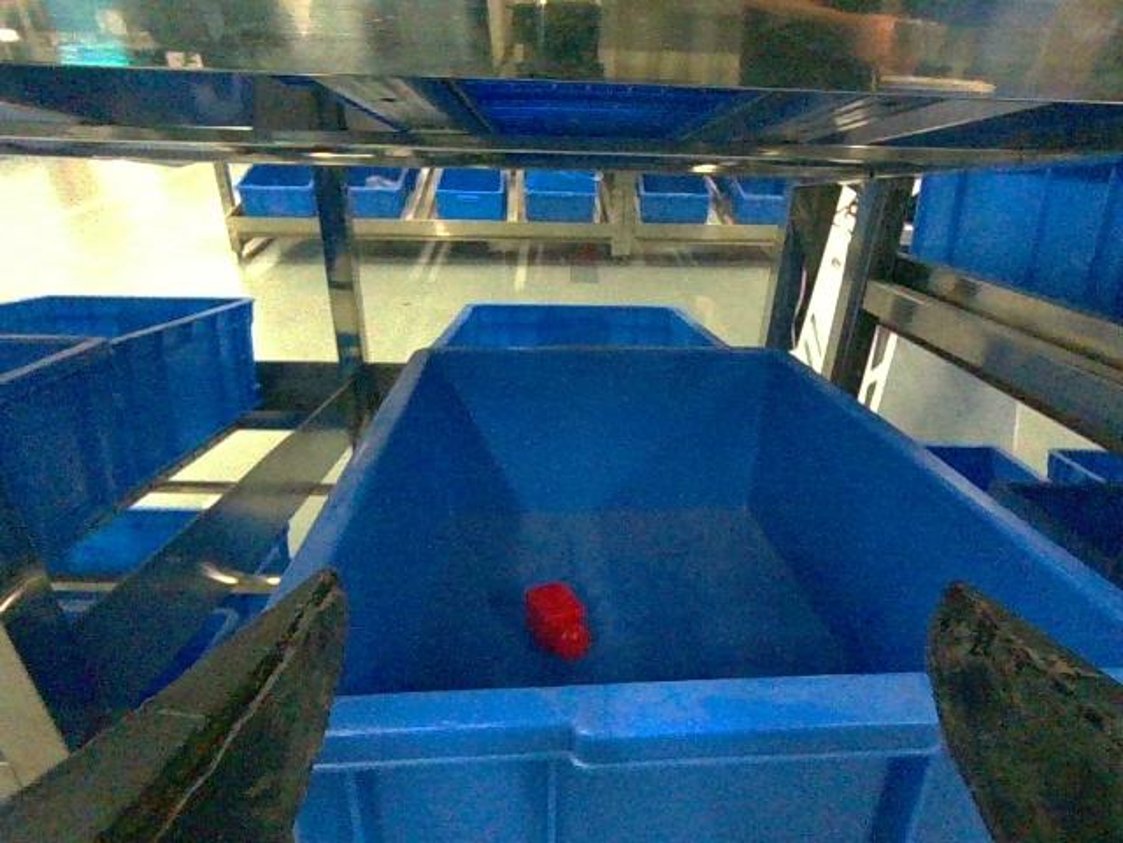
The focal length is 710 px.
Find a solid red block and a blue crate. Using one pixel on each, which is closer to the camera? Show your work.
Solid red block: pixel (555, 613), depth ≈ 50.0 cm
Blue crate: pixel (485, 325), depth ≈ 106.9 cm
Depths: 50.0 < 106.9
Closer: solid red block
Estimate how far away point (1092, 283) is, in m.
0.749
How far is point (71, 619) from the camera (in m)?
0.432
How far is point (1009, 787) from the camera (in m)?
0.084
